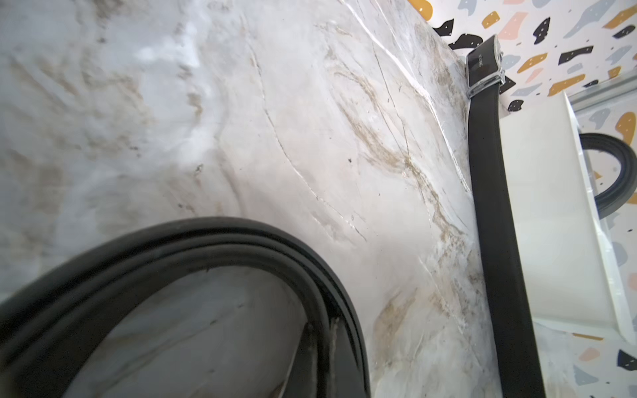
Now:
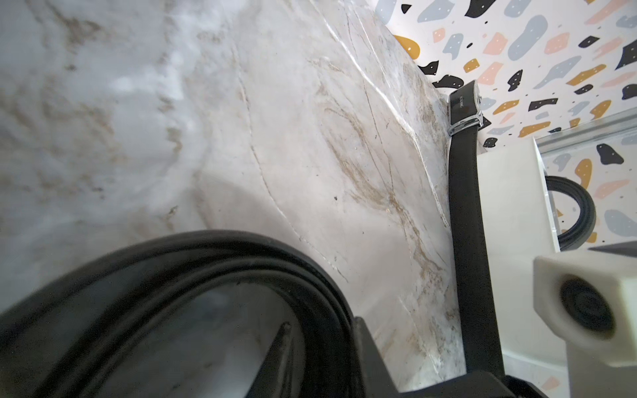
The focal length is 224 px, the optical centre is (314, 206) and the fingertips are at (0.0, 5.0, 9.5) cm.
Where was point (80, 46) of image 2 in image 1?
[108, 21]
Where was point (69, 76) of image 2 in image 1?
[101, 48]
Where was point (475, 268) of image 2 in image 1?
[499, 232]
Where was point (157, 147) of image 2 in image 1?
[180, 111]
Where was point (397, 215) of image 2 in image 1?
[414, 179]
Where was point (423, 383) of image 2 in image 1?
[447, 341]
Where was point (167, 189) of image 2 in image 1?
[192, 149]
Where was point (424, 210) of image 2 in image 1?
[443, 174]
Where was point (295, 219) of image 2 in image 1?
[311, 179]
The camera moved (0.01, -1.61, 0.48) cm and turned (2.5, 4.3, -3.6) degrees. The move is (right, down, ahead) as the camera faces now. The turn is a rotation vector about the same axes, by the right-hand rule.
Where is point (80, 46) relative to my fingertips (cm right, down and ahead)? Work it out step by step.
Same point in image 1: (108, 21)
Lens distortion: small
Without the rotation = (108, 21) rotated by (-2.5, -4.3, 3.6) degrees = (96, 11)
Disparity in y = 11 - 46 = -35 px
Pixels from centre = 11 - 206 = -195 px
Depth = (focal length * move down - pixels from centre * move ahead) / disparity = (224 * (-1.61) - (-195) * 0.48) / (-35) = (-360.64 - (-93.6)) / (-35) = -267.04 / (-35) = 7.6 cm
Right of the camera: about -8.0 cm
Down from the camera: about -5.1 cm
From the fingertips = (right, down, depth) - fingertips = (-8.0, -5.1, 7.6) - (0.0, 5.0, 9.5) = (-8.0, -10.1, -1.9) cm
Between the fingers? no
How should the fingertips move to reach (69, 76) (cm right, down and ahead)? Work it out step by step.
Same point in image 1: (101, 48)
Lens distortion: small
Without the rotation = (101, 48) rotated by (-2.5, -4.3, 3.6) degrees = (85, 37)
Disparity in y = 37 - 76 = -39 px
Pixels from centre = 37 - 206 = -169 px
Depth = (focal length * move down - pixels from centre * move ahead) / disparity = (224 * (-1.61) - (-169) * 0.48) / (-39) = (-360.64 - (-81.12)) / (-39) = -279.52 / (-39) = 7.2 cm
Right of the camera: about -7.8 cm
Down from the camera: about -4.0 cm
From the fingertips = (right, down, depth) - fingertips = (-7.8, -4.0, 7.2) - (0.0, 5.0, 9.5) = (-7.8, -9.0, -2.3) cm
Between the fingers? no
